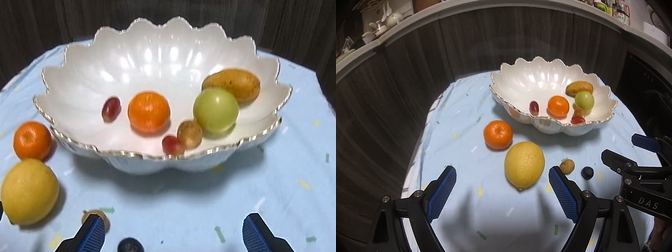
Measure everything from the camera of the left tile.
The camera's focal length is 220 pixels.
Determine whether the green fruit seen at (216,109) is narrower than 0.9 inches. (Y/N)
N
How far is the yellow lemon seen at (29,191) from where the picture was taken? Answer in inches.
~6.0 inches
